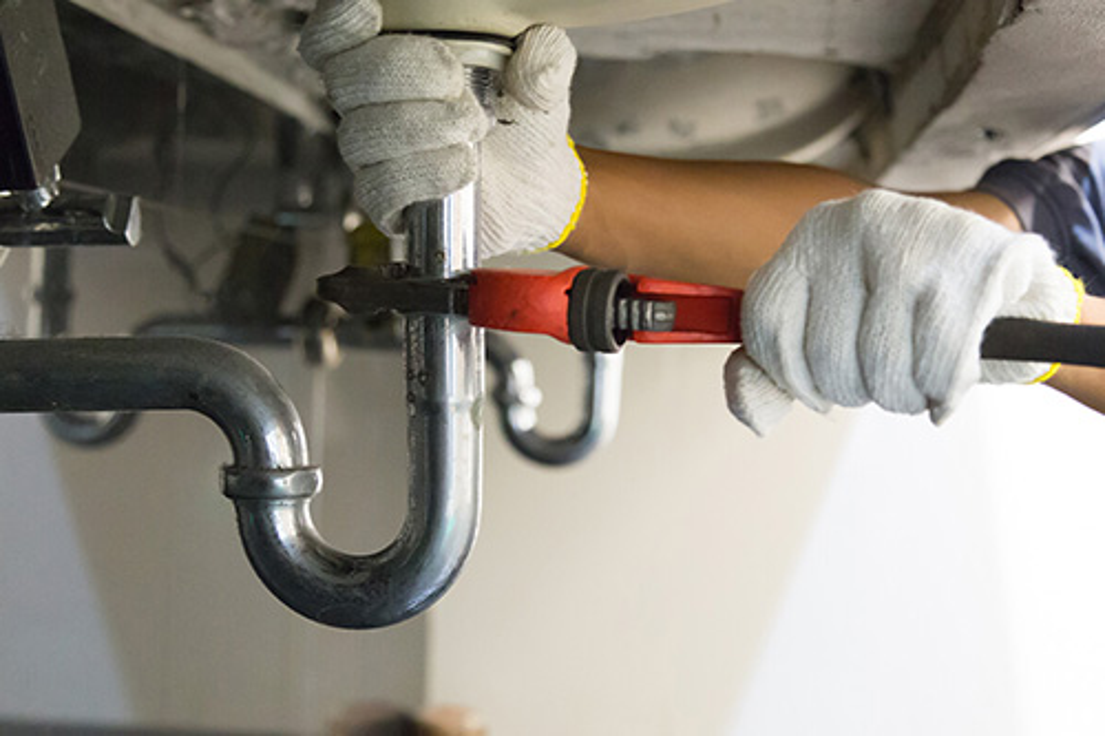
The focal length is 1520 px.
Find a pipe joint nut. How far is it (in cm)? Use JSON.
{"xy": [272, 482], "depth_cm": 68.5}
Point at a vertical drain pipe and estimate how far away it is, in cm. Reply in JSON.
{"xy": [429, 443], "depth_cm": 70.8}
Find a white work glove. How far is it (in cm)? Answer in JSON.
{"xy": [889, 310], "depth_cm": 58.7}
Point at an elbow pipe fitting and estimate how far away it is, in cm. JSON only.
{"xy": [529, 398], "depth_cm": 138.9}
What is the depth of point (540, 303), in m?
0.655
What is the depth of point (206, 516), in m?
1.206
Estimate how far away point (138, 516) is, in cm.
110.9
